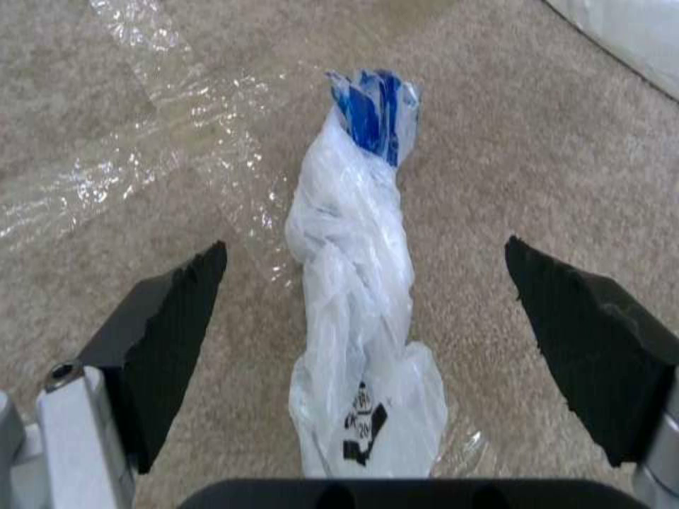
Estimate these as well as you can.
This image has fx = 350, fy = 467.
**Question:** What depth would a depth sensor at the camera report for the surface at x=578, y=319 (centimetres)?
**Answer:** 8.9 centimetres from the camera.

**Question:** Say the depth of the surface at x=525, y=220. Answer in centimetres.
**Answer:** Depth: 22.8 centimetres.

**Question:** what depth is the surface at x=465, y=107 at
Answer in centimetres.
**Answer:** It's 26.7 centimetres away.

**Question:** Estimate depth: the surface at x=585, y=165. Answer in centimetres.
**Answer:** Looks like 25.8 centimetres.

**Question:** Which one is less deep in the scene, the surface at x=395, y=267 or the surface at x=639, y=118?
**Answer:** The surface at x=395, y=267, by the look of it.

**Question:** For this image, determine the depth of the surface at x=311, y=186. Answer in centimetres.
**Answer:** It's about 16.3 centimetres away.

